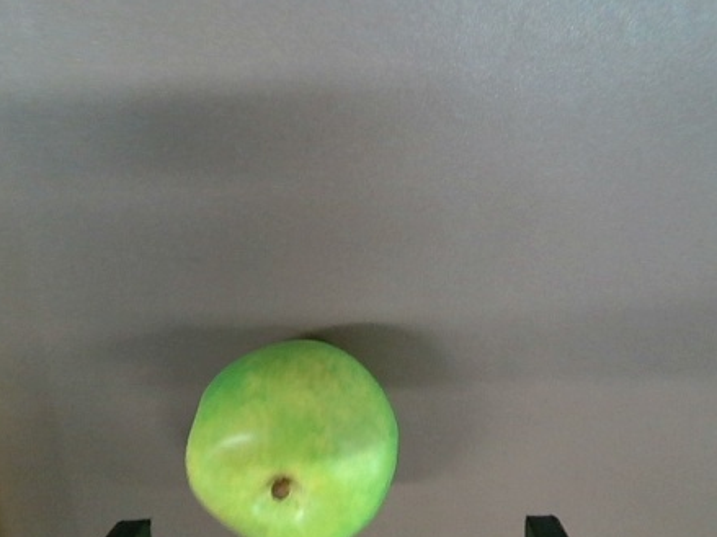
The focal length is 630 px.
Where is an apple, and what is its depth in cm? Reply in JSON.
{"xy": [291, 451], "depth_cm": 21.8}
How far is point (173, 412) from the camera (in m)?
0.29
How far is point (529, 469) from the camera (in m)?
0.30
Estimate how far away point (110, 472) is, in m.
0.31
